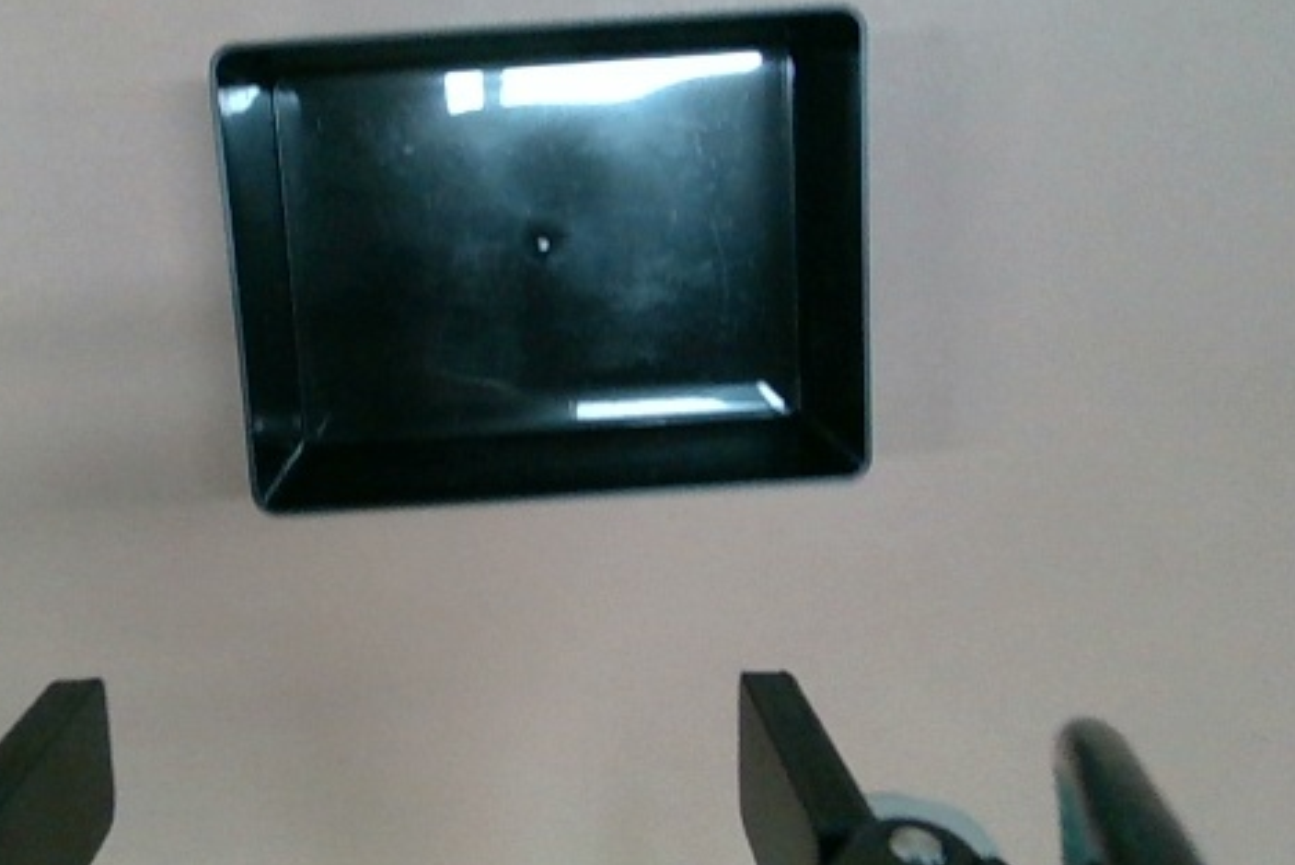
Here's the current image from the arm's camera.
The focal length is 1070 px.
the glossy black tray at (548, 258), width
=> Probably around 341 mm.
